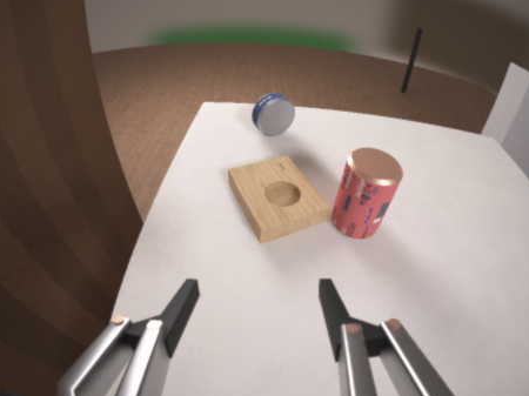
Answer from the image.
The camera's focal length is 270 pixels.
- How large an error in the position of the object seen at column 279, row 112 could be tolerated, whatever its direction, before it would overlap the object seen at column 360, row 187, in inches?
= 8.3
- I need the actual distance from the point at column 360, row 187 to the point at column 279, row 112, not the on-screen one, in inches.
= 10.5
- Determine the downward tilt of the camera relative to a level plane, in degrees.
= 45
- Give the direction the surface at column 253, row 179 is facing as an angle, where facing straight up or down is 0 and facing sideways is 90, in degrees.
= 0
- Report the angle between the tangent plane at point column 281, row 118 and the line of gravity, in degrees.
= 0
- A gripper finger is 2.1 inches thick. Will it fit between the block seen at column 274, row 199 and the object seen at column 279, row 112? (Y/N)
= Y
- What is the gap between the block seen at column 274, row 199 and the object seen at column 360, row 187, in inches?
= 0.3
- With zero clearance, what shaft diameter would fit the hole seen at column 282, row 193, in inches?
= 2.1
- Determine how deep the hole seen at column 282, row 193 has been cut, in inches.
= 0.5
